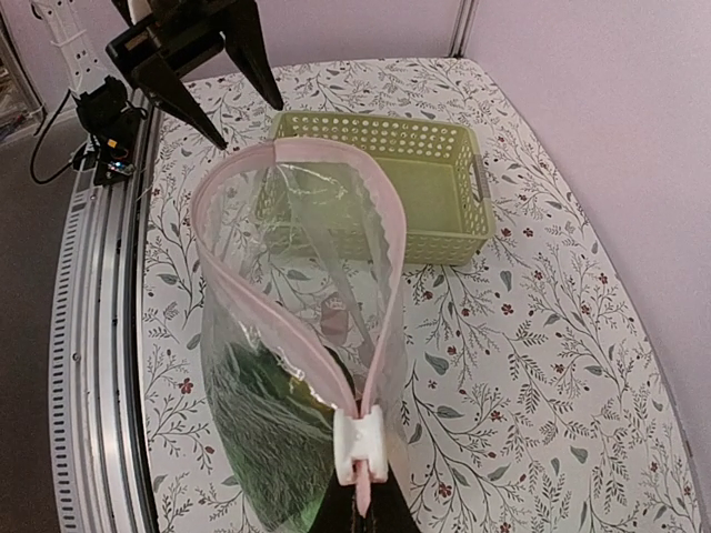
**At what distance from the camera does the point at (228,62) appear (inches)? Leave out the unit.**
28.0

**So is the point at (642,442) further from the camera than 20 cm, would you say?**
Yes.

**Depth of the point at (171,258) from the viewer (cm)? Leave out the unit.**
48.0

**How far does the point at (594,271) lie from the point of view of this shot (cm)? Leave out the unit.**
51.5

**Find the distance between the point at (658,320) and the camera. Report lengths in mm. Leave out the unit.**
455

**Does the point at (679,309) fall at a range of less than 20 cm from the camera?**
No.

